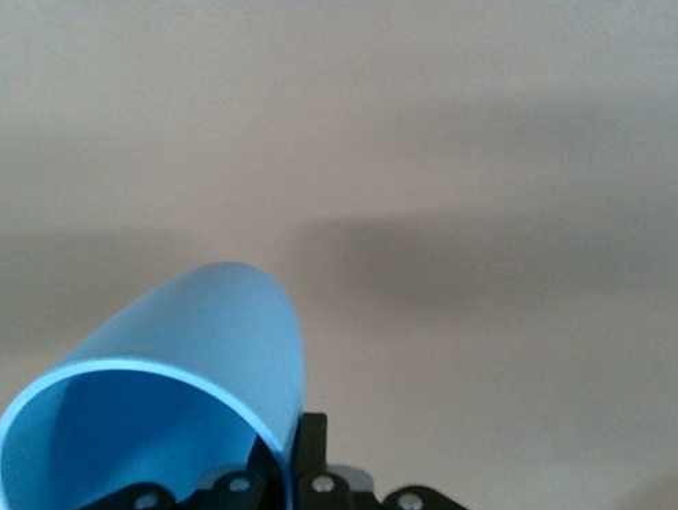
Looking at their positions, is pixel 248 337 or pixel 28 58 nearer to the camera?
pixel 248 337

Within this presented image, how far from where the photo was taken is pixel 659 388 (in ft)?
1.325

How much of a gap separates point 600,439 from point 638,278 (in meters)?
0.139

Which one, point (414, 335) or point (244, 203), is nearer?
point (244, 203)

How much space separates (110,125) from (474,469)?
0.367m

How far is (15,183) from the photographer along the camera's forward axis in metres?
0.322

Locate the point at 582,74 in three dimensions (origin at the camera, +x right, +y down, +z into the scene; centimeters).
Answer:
(14.5, -10.7, 31.5)

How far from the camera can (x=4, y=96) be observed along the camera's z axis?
303 mm

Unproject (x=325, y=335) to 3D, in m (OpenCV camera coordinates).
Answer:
(-0.010, 0.056, 0.372)

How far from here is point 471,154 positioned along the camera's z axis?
33.0 centimetres

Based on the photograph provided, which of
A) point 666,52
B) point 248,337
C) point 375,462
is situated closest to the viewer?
point 248,337

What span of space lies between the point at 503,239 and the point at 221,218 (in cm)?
18.5

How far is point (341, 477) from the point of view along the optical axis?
123 millimetres

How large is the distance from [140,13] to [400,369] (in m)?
0.284

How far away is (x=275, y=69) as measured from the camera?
1.003 ft

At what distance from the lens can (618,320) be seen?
1.245 feet

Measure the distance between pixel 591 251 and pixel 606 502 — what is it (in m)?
0.234

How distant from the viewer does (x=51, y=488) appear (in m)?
0.150

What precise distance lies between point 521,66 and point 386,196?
0.110 metres

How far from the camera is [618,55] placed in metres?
0.312

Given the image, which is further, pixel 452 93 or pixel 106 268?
pixel 106 268

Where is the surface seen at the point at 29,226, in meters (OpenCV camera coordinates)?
(-0.198, -0.018, 0.333)

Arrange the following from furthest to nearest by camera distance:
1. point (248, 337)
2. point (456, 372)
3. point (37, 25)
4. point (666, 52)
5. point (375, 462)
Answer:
point (375, 462)
point (456, 372)
point (666, 52)
point (37, 25)
point (248, 337)
